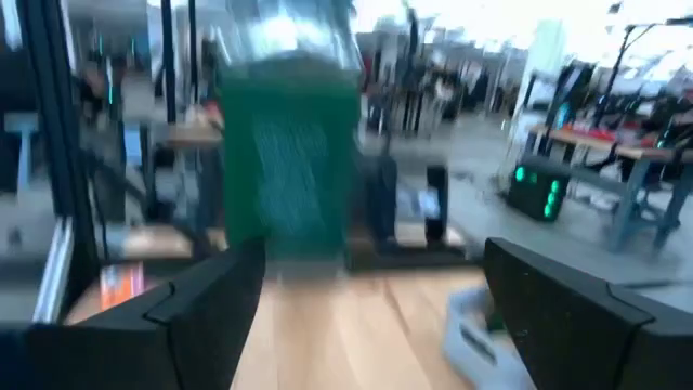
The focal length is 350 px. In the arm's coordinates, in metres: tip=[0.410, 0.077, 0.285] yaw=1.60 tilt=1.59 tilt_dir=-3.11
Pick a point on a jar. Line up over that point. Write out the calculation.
Jar: at (289, 152)
Going straight down, the gripper lands: below the picture
Error right in the picture ≈ -0.031 m
Error up in the picture ≈ 0.014 m
Picture right, in the arm's axes = (cos(yaw), sin(yaw)) = (cos(1.60), sin(1.60)) = (-0.029, 1.000)
Picture up, in the arm's axes = (-sin(yaw), cos(yaw)) = (-1.000, -0.029)
Move = error right · picture right + error up · picture up = -0.031 · (-0.029, 1.000) + 0.014 · (-1.000, -0.029) = (-0.013, -0.031) m
Target = tip + move = (0.410, 0.077) + (-0.013, -0.031) = (0.397, 0.046) m
Distance to move = √((-0.013)² + (-0.031)²) = 0.034 m
Lined up before the move (within 0.02 m)? 0.034 ≥ 0.02, so no
